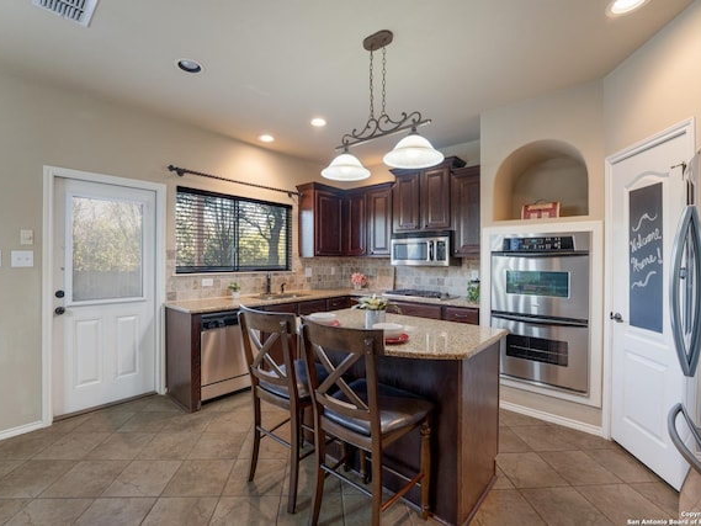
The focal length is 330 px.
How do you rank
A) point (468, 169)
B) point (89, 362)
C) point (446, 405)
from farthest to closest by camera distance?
point (468, 169)
point (89, 362)
point (446, 405)

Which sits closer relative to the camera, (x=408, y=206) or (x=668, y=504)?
(x=668, y=504)

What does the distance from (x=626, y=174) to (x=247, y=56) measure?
9.39ft

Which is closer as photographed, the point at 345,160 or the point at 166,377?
the point at 345,160

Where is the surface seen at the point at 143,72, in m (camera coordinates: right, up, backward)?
(-1.59, 1.47, -2.47)

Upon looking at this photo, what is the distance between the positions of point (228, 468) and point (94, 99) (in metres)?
3.26

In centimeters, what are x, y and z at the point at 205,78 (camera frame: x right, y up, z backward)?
(-116, 147, -257)

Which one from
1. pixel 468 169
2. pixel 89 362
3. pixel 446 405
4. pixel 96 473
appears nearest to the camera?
pixel 446 405

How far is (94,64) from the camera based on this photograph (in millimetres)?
2357

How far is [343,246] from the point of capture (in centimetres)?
489

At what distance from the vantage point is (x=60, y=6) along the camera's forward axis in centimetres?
182

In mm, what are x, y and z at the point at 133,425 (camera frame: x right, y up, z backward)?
(-1803, -1348, -2661)

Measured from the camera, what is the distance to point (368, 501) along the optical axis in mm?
1863

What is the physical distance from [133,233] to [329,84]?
2334 millimetres

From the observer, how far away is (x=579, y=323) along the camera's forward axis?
2778 mm

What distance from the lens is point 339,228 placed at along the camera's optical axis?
15.9 ft

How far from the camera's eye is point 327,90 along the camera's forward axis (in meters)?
2.81

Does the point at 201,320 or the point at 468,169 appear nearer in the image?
the point at 201,320

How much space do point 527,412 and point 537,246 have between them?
150 centimetres

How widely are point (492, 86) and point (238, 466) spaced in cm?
348

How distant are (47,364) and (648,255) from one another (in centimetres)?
454

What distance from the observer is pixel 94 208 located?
2.90 metres

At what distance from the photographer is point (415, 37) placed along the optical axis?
2152 millimetres
